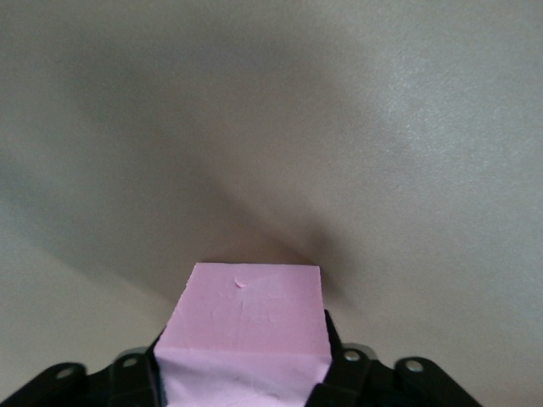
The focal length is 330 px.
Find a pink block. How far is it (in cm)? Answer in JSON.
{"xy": [243, 341], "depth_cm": 11.5}
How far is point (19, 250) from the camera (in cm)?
17.7
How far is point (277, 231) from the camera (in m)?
0.16
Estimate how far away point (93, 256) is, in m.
0.17
